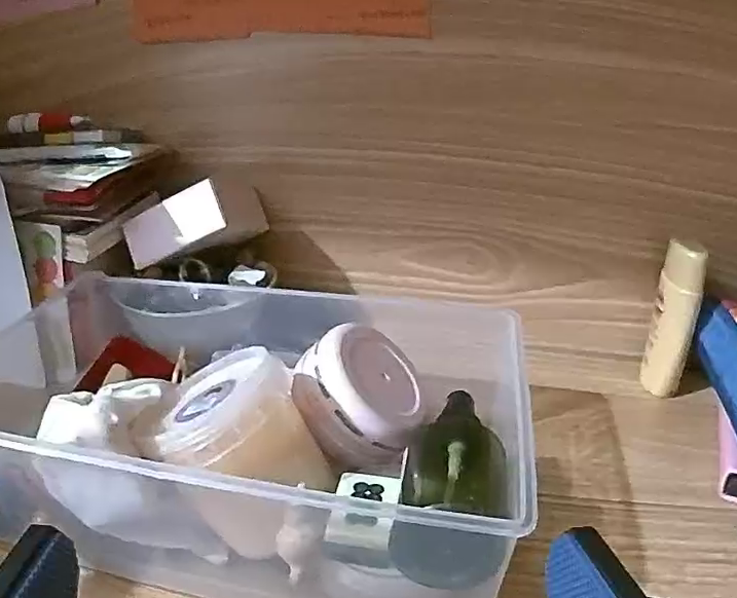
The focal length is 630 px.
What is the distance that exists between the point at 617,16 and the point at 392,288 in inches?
9.53

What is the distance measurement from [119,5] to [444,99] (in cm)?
23.8

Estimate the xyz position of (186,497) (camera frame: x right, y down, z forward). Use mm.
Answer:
(-63, 68, 206)

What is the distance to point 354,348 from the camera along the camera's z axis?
0.273 metres

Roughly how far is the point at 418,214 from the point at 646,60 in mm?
185

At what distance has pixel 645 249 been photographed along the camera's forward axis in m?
0.402

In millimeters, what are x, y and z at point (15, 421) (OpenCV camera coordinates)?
(-183, 61, 292)

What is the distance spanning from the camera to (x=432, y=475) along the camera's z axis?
0.732 feet

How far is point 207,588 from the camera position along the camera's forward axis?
0.758ft

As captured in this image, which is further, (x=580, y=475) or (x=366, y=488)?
(x=580, y=475)

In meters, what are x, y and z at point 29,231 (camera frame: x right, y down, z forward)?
(-0.211, -0.047, 0.359)

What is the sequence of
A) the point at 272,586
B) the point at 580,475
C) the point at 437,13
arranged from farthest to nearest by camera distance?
the point at 437,13
the point at 580,475
the point at 272,586

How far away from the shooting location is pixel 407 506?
0.635ft

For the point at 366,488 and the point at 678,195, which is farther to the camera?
the point at 678,195

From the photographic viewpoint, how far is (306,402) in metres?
0.256

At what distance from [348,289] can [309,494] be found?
26.8 centimetres

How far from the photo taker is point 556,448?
34.0cm

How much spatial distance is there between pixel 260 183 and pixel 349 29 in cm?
12.5

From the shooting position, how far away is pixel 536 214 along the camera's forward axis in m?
0.409

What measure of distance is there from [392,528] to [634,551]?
14.6 centimetres

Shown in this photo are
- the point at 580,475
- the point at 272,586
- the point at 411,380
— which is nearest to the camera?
the point at 272,586

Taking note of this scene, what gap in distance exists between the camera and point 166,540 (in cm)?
22.1

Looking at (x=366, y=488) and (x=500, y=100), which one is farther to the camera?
(x=500, y=100)
